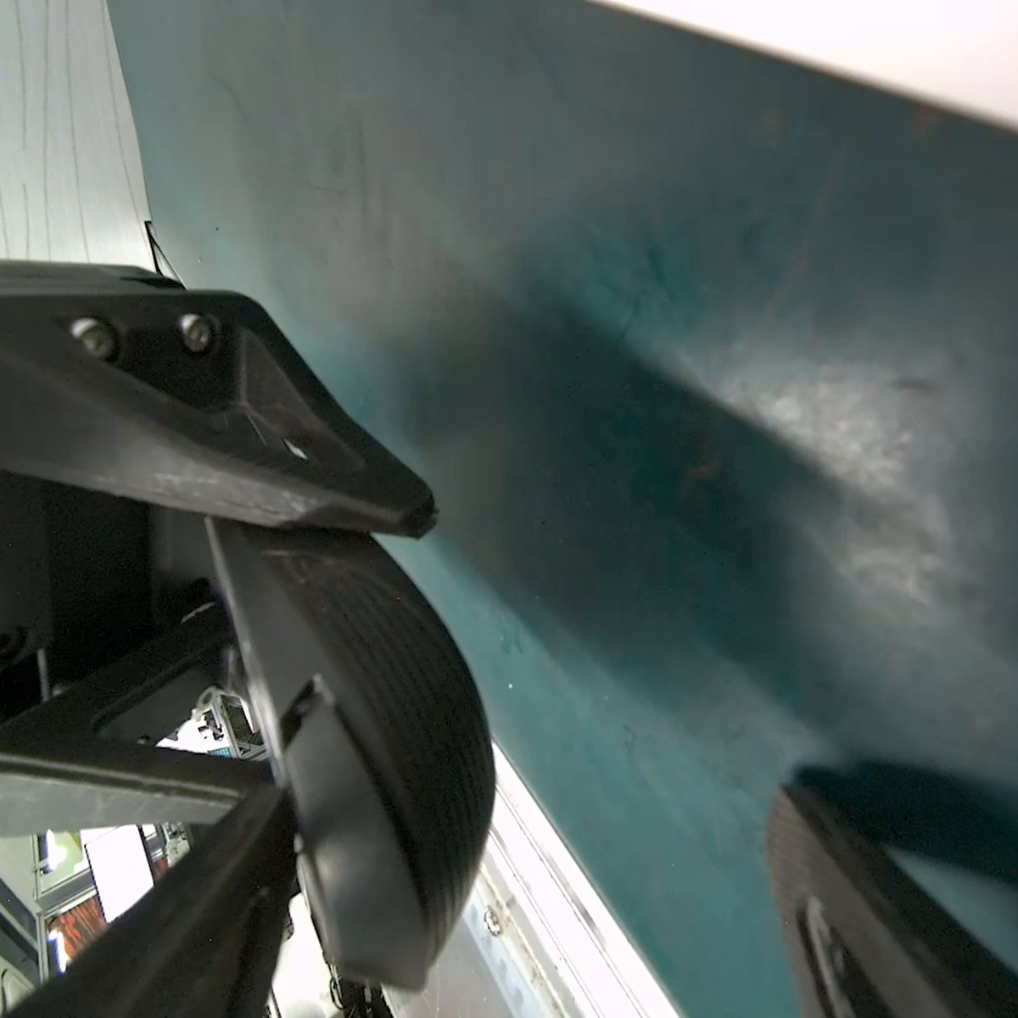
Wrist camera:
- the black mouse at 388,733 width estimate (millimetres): 31
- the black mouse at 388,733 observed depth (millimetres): 75
